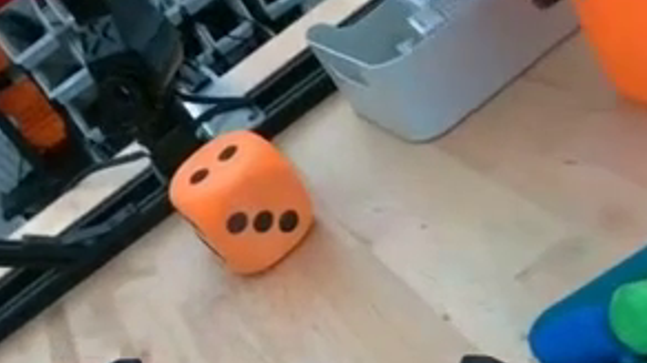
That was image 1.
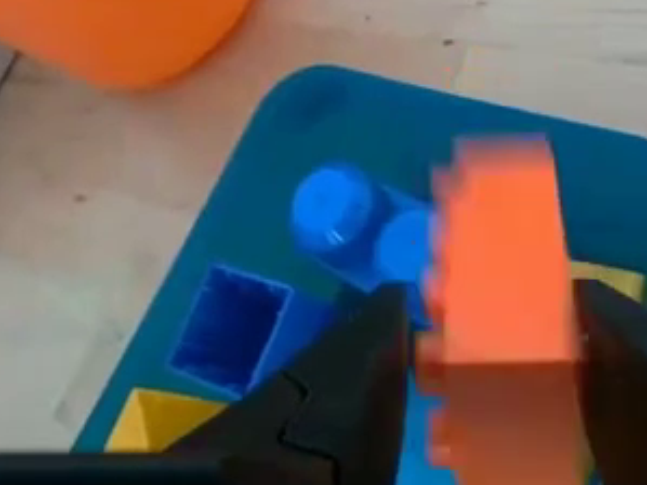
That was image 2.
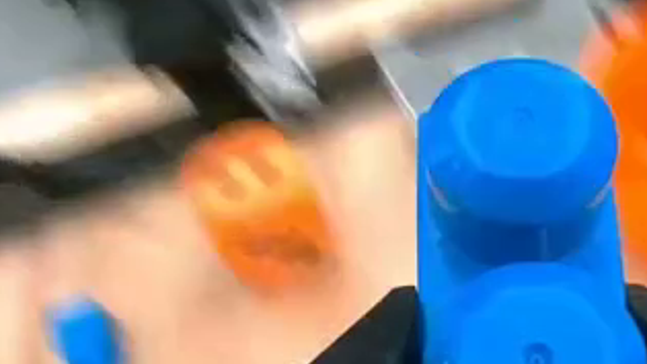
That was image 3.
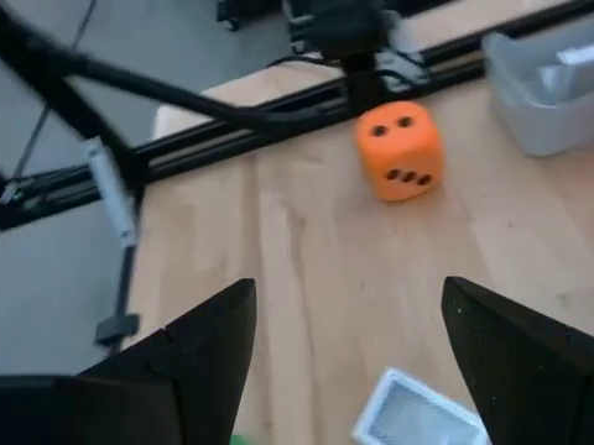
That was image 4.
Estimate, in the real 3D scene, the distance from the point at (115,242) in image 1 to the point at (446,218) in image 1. 31cm
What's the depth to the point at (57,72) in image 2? 39cm
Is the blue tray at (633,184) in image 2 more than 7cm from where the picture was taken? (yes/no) Yes
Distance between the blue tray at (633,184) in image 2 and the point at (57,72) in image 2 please 32cm
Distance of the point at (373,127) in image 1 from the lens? 63cm
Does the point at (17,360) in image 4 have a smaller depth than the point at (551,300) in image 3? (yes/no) No
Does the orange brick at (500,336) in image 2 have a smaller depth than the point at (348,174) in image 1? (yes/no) Yes
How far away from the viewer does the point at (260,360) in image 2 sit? 19cm
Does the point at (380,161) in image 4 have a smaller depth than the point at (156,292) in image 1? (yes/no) Yes
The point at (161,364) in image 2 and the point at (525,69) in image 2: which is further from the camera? The point at (525,69) in image 2
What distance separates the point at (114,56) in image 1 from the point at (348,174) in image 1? 21cm
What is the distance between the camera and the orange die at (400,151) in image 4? 40cm
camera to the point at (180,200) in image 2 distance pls 31cm
